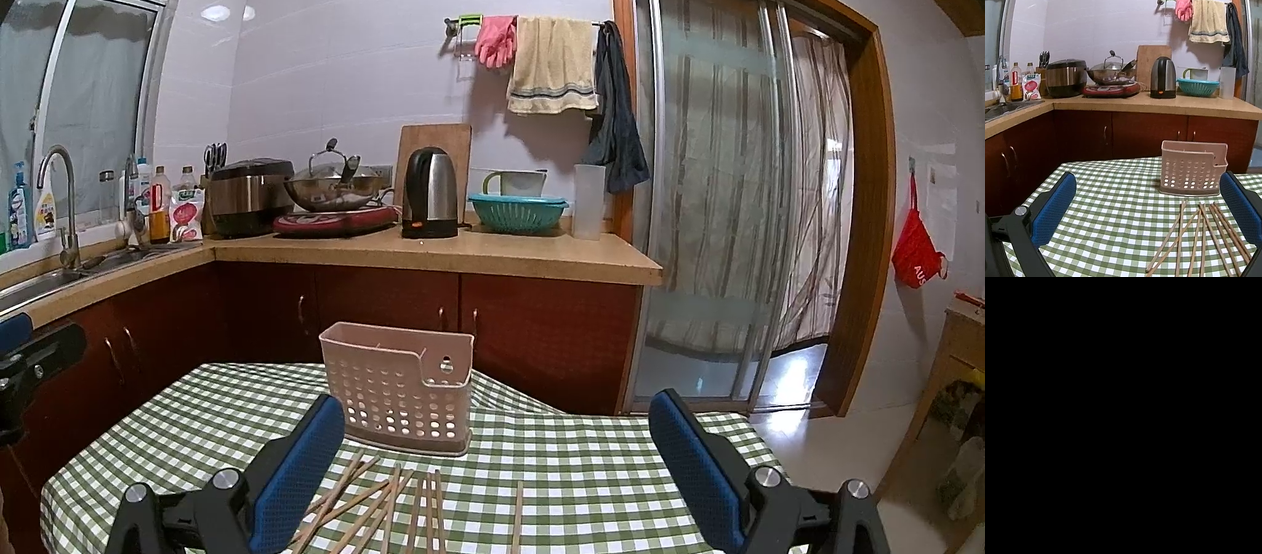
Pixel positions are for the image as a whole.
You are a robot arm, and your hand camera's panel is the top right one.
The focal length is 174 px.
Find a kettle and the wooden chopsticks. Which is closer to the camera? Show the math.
Kettle: pixel (1163, 78), depth ~ 89.8 cm
Wooden chopsticks: pixel (1203, 240), depth ~ 30.4 cm
Compare the depths: 30.4 < 89.8
Closer to the camera: wooden chopsticks
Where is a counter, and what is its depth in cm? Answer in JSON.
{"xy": [1157, 107], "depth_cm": 77.9}
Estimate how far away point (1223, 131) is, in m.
0.782
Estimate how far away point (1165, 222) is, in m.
0.373
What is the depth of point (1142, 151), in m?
0.872
